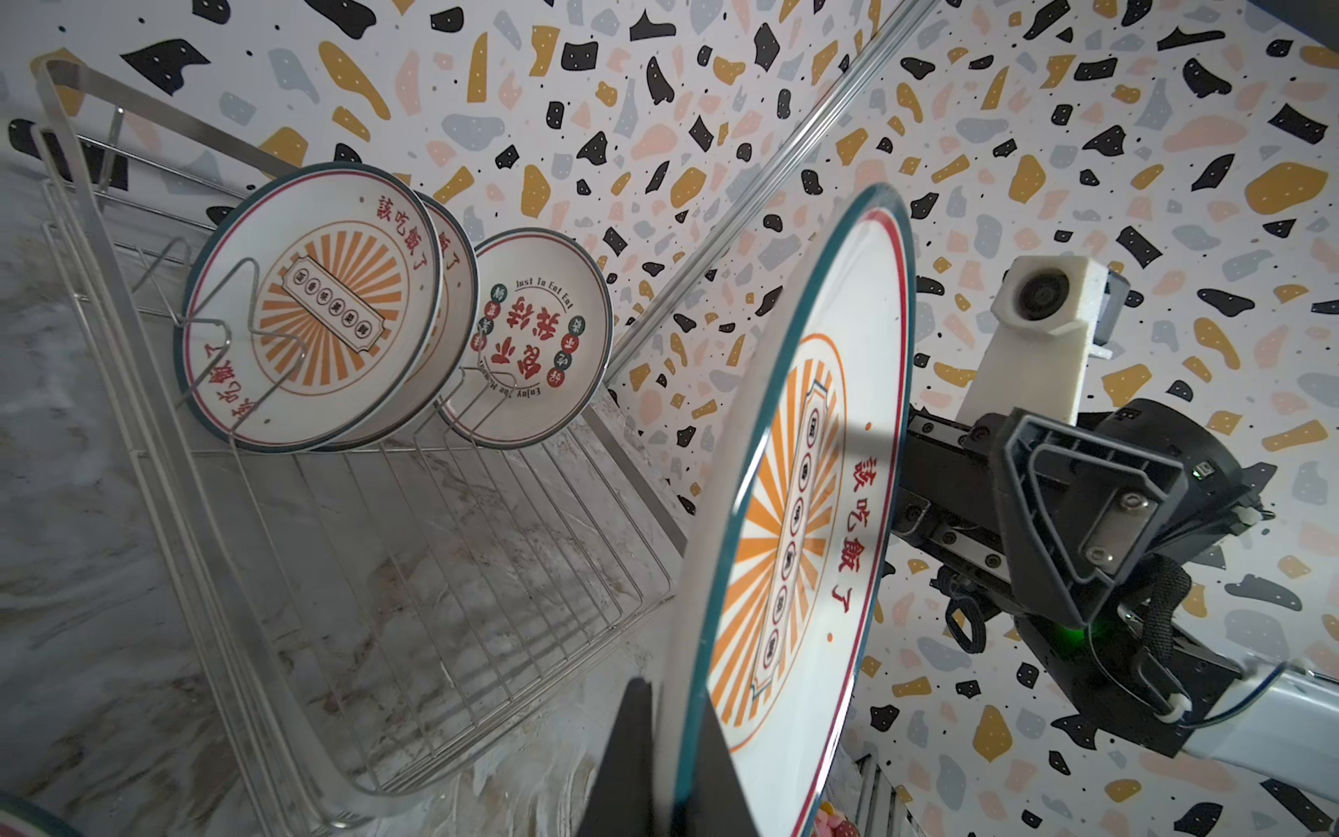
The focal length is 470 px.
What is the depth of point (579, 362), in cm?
42.0
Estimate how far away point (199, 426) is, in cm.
28.0
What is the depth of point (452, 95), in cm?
46.1
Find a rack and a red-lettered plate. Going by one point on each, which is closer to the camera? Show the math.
Rack: at (436, 544), depth ~ 35.7 cm
Red-lettered plate: at (529, 340), depth ~ 43.4 cm
Comparison: 35.7 < 43.4
Closer to the camera: rack
